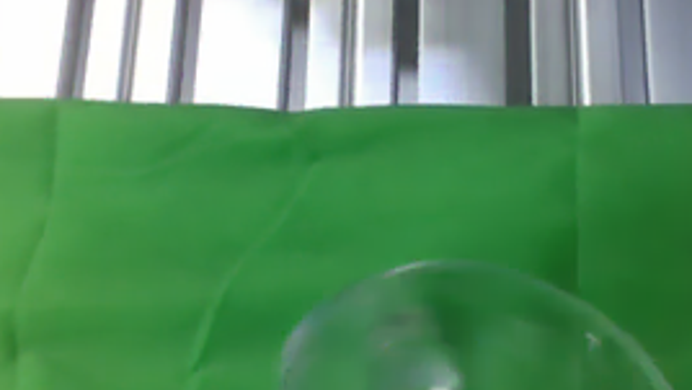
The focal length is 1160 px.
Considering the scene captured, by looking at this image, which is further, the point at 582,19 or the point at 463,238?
the point at 582,19

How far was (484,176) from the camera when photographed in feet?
1.25

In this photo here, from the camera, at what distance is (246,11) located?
1.361 feet

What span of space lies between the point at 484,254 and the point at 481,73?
6.6 cm

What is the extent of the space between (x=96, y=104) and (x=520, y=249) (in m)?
0.15

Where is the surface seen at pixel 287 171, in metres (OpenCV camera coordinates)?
(-0.019, -0.008, 0.390)

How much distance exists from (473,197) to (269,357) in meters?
0.08

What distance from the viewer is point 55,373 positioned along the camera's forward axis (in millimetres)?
379

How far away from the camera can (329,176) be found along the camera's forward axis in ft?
1.27

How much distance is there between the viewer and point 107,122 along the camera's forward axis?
401 millimetres

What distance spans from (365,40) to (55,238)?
0.409ft

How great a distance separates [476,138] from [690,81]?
7.7cm

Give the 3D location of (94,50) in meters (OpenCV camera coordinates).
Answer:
(-0.089, -0.052, 0.415)

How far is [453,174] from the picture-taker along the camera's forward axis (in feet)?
1.26

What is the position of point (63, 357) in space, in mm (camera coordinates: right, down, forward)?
(-90, 51, 380)

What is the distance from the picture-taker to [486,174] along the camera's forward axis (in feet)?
1.25

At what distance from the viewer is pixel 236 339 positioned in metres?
0.38

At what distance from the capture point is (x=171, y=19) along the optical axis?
41.6 cm

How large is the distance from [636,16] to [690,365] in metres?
0.12

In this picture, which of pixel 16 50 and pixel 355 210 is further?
pixel 16 50

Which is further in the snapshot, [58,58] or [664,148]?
[58,58]
